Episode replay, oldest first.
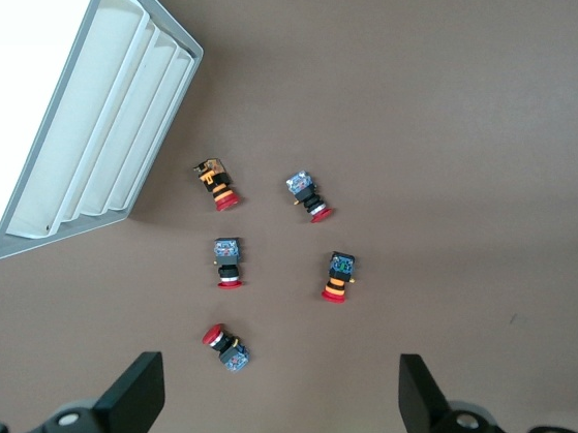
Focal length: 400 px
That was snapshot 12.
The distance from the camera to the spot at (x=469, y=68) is 595mm.
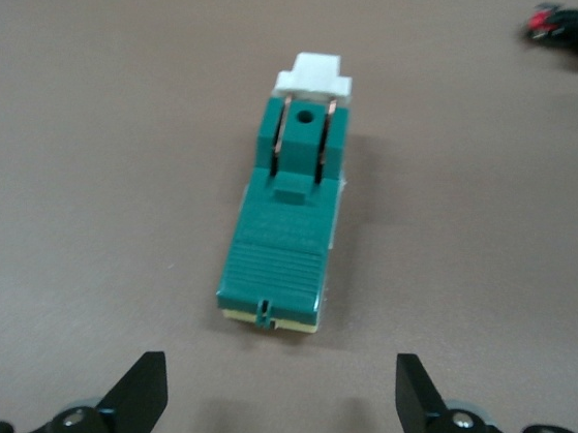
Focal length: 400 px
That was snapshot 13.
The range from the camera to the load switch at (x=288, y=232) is 180mm.
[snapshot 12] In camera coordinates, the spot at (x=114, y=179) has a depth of 560mm.
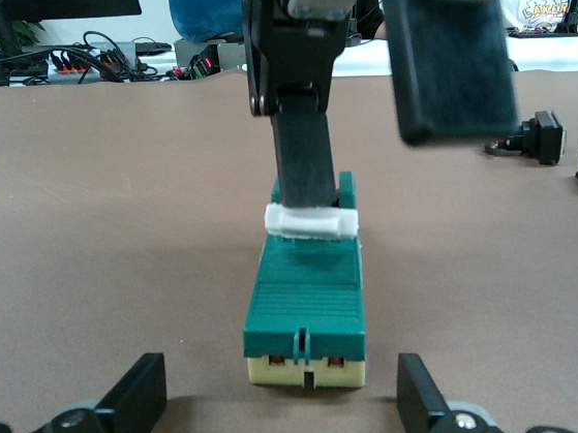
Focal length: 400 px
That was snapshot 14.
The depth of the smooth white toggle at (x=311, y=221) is 173mm.
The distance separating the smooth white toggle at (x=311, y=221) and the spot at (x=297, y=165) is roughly 25mm.
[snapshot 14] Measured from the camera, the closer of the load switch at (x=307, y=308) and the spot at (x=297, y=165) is the load switch at (x=307, y=308).
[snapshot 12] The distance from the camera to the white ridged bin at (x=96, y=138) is 433mm.
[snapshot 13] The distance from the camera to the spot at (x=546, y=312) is 190mm.
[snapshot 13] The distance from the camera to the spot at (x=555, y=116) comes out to 262mm.
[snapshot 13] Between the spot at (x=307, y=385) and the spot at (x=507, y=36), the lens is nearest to the spot at (x=307, y=385).
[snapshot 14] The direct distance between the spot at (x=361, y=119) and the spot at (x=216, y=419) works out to 391mm.
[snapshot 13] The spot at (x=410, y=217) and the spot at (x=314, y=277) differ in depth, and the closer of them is the spot at (x=314, y=277).
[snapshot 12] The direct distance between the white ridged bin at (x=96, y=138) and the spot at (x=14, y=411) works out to 574mm.
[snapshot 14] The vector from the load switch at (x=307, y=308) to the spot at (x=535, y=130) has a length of 295mm.
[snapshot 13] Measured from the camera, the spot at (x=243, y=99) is 269mm away.
